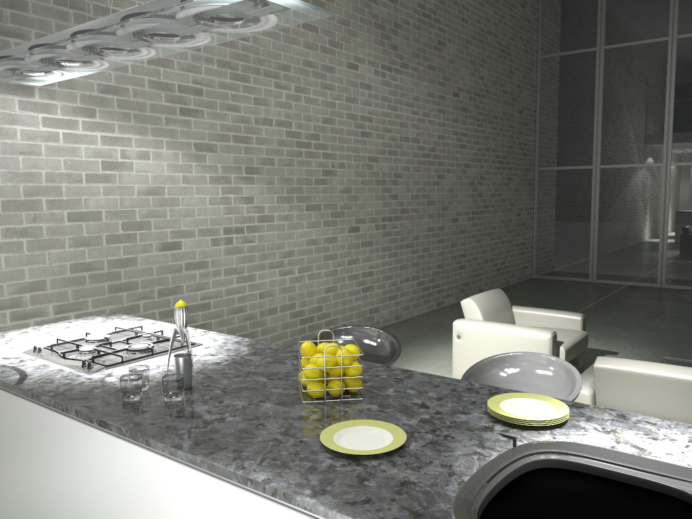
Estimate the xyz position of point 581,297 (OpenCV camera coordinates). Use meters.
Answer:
(3.56, 0.58, 9.05)

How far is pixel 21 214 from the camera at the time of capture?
3779mm

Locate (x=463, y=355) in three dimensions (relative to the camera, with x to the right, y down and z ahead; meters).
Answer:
(0.97, 0.80, 4.97)

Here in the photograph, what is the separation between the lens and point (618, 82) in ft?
32.7

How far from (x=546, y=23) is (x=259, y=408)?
10.7 m

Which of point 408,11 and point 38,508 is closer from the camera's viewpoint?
point 38,508

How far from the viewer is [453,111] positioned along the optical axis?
8309mm

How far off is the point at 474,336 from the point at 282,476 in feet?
12.3

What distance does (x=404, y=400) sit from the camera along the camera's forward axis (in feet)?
5.90

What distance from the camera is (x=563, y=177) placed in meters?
10.7

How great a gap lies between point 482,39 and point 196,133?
225 inches

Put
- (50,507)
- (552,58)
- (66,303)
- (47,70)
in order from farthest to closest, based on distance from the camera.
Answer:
(552,58)
(66,303)
(47,70)
(50,507)

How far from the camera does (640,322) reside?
7.33 metres

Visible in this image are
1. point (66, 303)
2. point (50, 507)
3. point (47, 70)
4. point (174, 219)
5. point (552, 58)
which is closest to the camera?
point (50, 507)

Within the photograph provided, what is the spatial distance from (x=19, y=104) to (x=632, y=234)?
9341 millimetres

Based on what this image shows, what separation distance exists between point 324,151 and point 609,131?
624cm

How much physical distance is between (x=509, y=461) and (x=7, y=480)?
174 centimetres

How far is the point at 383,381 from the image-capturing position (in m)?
1.98

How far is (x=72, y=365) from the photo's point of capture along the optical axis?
2.18m

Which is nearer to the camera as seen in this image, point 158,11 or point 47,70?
point 158,11

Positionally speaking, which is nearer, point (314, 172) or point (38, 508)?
point (38, 508)

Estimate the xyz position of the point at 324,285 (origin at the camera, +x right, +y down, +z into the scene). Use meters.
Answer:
(-0.22, 0.27, 6.26)

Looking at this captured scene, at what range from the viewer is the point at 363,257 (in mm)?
6798
